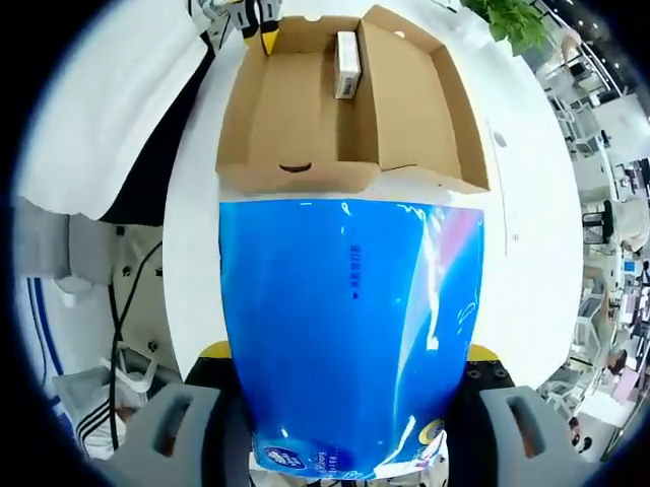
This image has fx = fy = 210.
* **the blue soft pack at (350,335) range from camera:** 6 cm
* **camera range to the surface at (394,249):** 6 cm
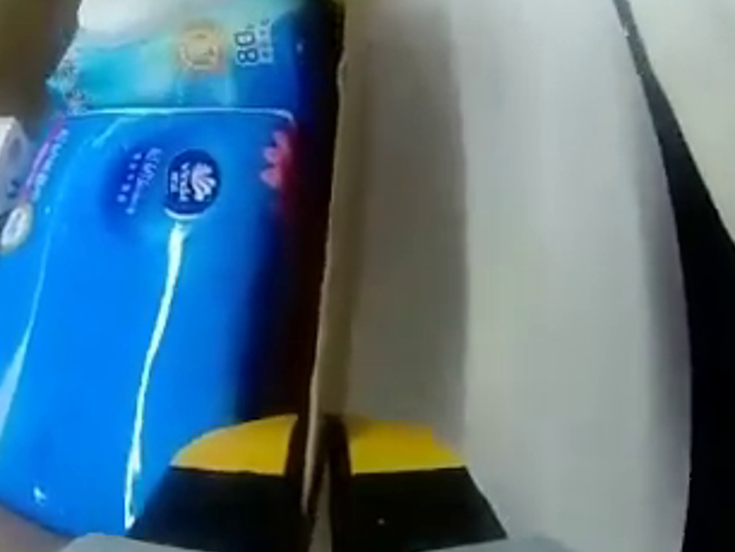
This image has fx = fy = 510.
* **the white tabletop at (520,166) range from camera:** 20 cm
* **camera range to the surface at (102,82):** 14 cm
